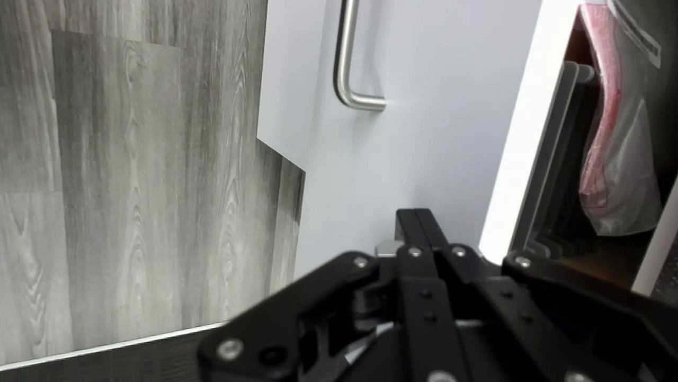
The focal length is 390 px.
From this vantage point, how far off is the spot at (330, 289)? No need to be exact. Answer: 11 cm
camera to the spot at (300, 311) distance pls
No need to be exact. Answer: 10 cm
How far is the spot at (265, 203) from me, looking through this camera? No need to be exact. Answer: 94 cm
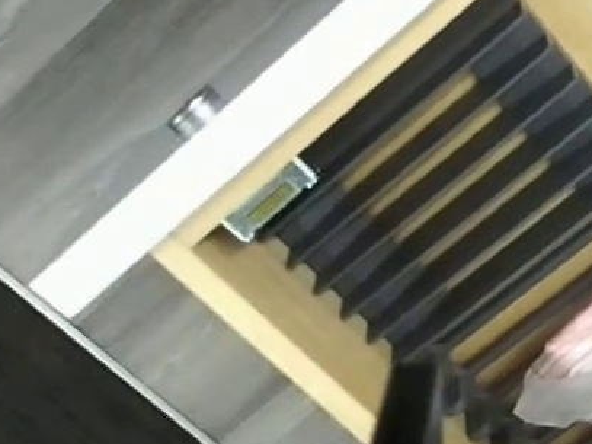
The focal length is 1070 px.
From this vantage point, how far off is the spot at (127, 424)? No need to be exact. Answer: 136 cm
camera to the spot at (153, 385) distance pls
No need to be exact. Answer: 134 cm
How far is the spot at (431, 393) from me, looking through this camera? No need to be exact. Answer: 14 cm
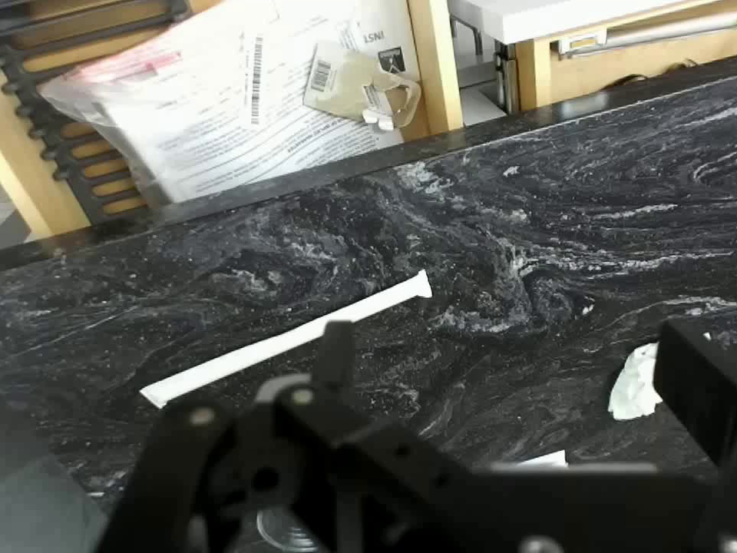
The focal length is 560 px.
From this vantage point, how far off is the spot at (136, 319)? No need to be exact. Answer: 42 cm
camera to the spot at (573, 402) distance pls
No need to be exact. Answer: 54 cm
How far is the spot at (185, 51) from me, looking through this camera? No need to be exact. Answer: 44 cm
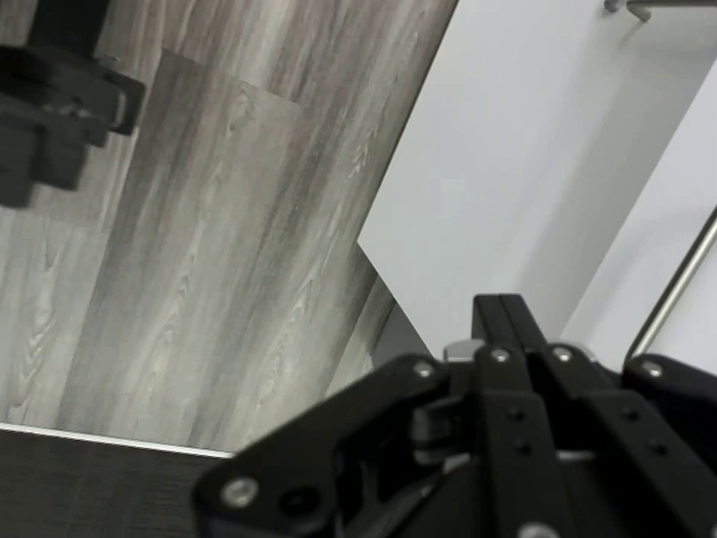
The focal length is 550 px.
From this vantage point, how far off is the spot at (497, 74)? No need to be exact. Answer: 63 cm
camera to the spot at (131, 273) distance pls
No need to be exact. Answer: 90 cm
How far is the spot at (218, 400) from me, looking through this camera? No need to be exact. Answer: 103 cm
